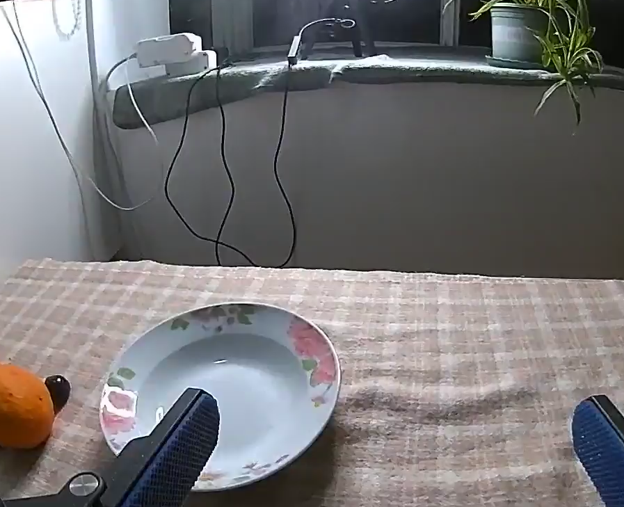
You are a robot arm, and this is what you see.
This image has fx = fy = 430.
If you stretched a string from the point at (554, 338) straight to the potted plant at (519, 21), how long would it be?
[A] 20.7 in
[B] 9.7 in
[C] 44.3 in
A
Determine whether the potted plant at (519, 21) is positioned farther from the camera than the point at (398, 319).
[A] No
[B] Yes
B
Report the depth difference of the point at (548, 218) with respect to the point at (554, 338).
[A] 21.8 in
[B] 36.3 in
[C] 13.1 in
C
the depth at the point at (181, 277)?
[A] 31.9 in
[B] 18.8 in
B
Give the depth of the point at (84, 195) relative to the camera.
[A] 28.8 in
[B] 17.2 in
A
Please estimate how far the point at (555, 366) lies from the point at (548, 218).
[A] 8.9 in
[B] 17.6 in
B
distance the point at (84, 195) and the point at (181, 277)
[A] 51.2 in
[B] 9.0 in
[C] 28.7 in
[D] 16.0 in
D
